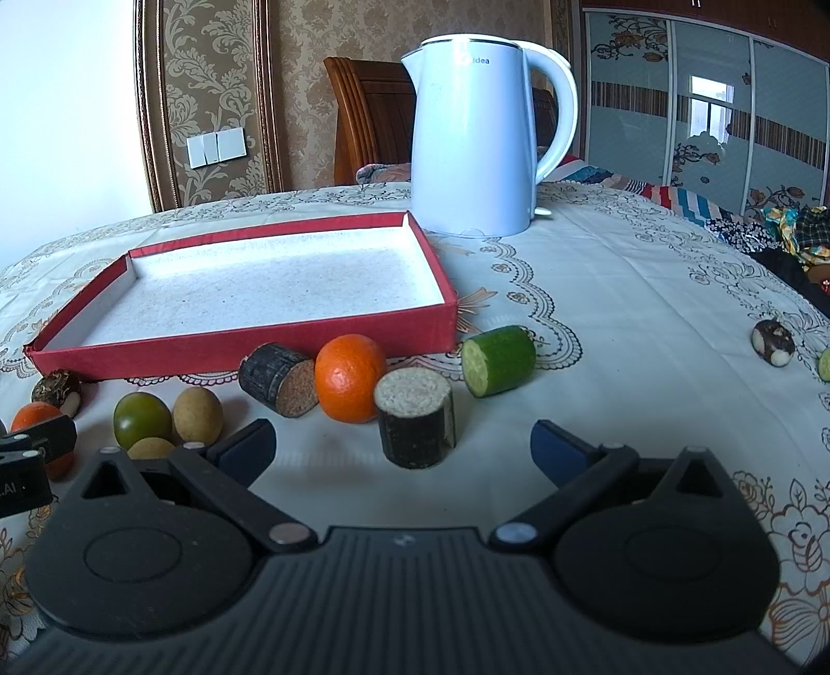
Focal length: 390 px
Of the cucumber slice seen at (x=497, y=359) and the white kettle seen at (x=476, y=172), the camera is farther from the white kettle.
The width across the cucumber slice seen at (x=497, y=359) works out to 0.042 m.
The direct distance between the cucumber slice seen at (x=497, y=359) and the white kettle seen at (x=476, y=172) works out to 0.281 m.
